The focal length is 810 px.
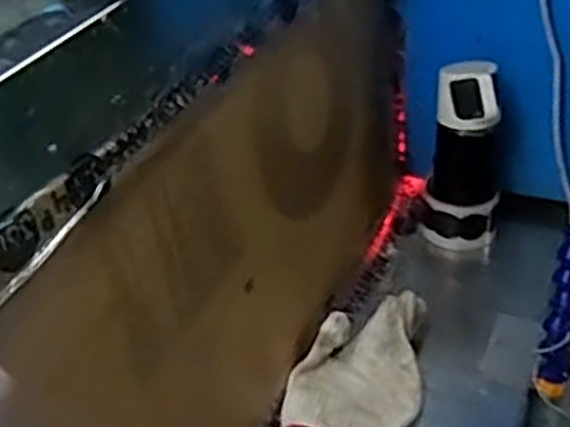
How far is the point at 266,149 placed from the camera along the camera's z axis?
25.85 inches

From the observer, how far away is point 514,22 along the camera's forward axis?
2.748 feet

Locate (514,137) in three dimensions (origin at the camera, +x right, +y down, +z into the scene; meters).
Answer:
(0.249, -0.084, 0.893)

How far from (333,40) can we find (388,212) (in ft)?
0.872

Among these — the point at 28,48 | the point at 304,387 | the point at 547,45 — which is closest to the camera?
the point at 28,48

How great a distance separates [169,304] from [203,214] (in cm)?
7.2

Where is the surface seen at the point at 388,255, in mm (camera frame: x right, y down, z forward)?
(112, 44, 894)

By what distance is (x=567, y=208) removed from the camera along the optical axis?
92.1cm

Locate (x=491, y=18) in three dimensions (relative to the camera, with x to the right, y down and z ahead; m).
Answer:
(0.214, -0.203, 0.841)

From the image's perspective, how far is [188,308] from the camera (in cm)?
56.5

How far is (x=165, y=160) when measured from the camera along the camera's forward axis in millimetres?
514

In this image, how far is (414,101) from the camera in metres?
0.918

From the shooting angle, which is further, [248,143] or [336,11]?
[336,11]

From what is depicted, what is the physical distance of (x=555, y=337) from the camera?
2.324 ft

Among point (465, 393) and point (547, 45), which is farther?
point (547, 45)

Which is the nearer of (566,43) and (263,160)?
(263,160)

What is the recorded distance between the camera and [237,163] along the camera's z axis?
614 millimetres

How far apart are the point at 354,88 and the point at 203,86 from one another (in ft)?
0.913

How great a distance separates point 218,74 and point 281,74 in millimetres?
102

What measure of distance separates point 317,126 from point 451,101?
16.1 cm

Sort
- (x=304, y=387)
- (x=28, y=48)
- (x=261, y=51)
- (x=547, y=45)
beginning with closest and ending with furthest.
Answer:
(x=28, y=48)
(x=261, y=51)
(x=304, y=387)
(x=547, y=45)

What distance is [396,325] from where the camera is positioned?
0.729 meters

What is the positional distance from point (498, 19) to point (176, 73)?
1.469 ft
